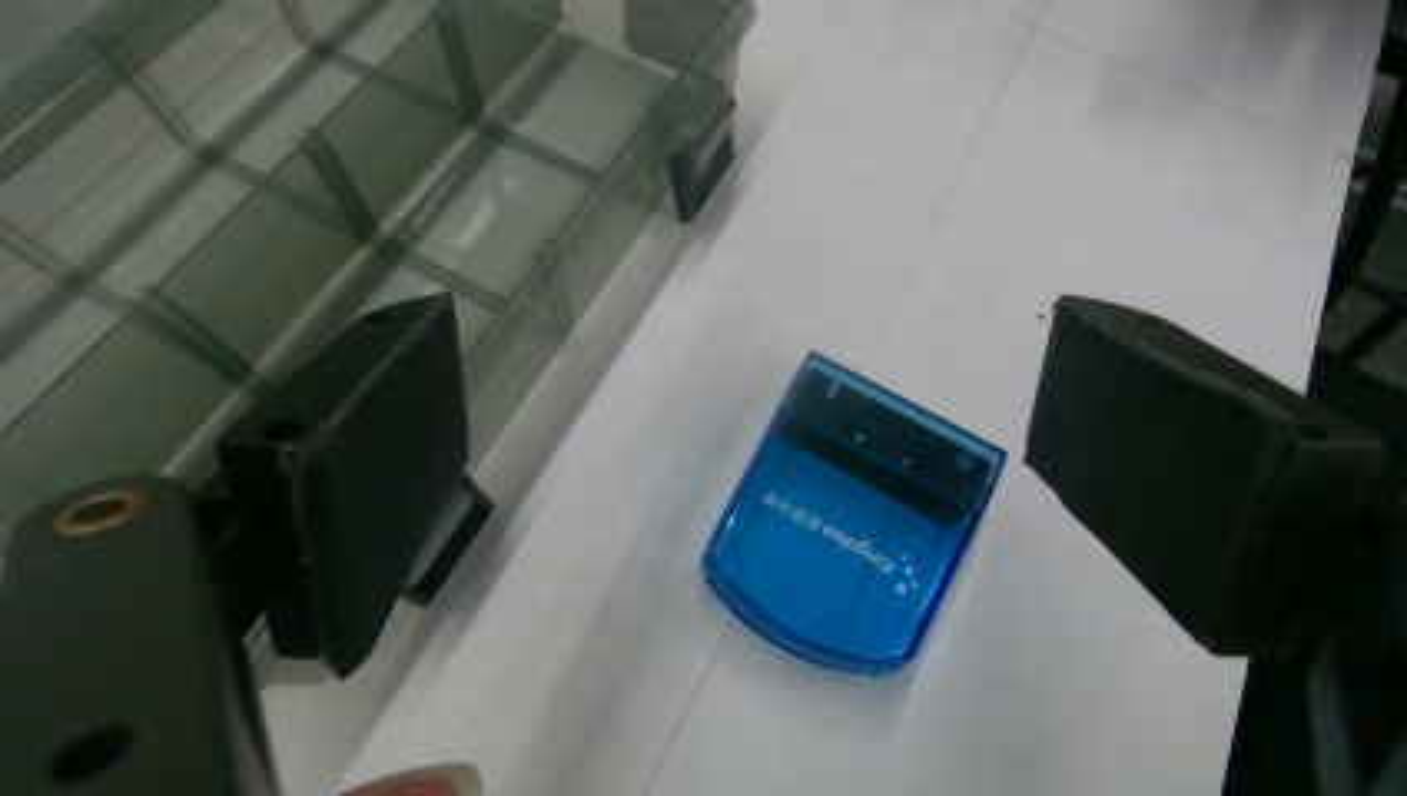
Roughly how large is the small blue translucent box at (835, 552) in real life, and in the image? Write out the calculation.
Physical size ≈ 6.0 cm
Opposite edges: (786, 647), (911, 406)
Size in pixels = √((911 - 786)² + (647 - 406)²) = 271 px
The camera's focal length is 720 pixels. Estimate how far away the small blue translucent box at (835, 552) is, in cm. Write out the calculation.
Depth = focal length · physical size / size in pixels = 720 · 6.0 / 271 = 15.9 cm
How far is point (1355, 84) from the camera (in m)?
0.243
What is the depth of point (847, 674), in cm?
15.9
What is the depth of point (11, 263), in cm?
18.8
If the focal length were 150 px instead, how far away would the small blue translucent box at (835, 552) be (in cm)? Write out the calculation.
Depth = focal length · physical size / size in pixels = 150 · 6.0 / 271 = 3.3 cm
